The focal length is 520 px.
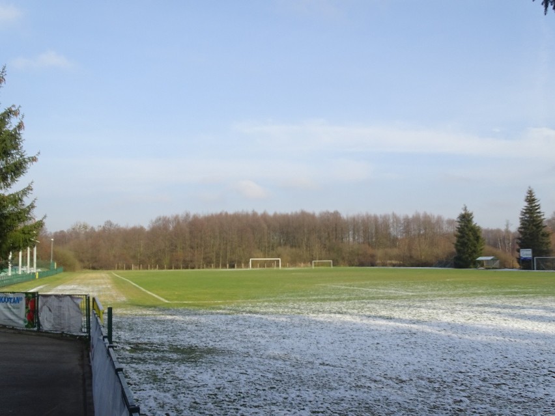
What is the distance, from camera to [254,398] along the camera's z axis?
29.1ft

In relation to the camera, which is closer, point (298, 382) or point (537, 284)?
point (298, 382)

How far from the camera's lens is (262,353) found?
13.0 metres

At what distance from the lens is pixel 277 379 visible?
33.6ft

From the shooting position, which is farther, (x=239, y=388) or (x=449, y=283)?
(x=449, y=283)

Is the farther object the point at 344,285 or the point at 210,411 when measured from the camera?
the point at 344,285

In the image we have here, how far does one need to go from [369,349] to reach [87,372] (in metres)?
6.84

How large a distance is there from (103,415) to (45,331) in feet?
42.4

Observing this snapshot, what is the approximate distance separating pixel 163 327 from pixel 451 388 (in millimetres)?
11063

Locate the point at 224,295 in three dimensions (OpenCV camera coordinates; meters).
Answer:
(-3.34, 5.48, 32.88)

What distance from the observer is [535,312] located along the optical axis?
21.6m

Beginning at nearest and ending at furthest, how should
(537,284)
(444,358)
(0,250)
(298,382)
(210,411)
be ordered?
(210,411) → (298,382) → (444,358) → (0,250) → (537,284)

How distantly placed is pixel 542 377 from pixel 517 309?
1366 cm

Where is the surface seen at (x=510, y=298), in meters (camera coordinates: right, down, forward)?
(12.76, 4.96, 28.66)

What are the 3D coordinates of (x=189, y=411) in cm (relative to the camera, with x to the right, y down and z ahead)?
(-136, 314, 806)

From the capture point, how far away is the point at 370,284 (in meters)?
43.0

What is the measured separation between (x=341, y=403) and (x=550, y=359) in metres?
6.35

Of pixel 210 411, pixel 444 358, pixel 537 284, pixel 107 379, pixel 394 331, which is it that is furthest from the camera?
pixel 537 284

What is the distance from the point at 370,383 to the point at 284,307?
15.0 meters

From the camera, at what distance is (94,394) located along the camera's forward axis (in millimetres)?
8320

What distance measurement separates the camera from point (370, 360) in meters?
12.0

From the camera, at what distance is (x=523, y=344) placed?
14.1 meters

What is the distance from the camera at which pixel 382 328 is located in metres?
17.2
